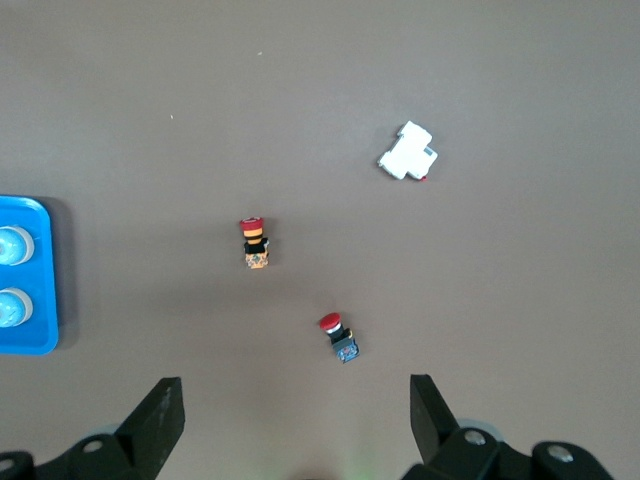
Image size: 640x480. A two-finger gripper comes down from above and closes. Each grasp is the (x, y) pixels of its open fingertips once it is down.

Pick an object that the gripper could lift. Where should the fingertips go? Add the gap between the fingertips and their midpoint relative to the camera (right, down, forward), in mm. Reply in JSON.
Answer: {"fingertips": [[387, 140], [430, 172]], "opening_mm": 84, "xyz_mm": [135, -132, 599]}

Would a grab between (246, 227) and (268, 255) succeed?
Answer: No

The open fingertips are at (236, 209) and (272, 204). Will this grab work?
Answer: No

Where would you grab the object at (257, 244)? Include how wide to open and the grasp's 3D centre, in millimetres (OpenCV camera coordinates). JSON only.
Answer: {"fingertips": [[240, 242], [275, 240]], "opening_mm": 57, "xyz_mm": [-104, 0, 627]}

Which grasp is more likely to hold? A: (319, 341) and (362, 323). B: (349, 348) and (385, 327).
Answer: A

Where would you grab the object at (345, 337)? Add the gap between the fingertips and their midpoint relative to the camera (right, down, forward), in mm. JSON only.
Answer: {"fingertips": [[326, 341], [355, 326]], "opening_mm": 57, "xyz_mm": [32, 156, 655]}

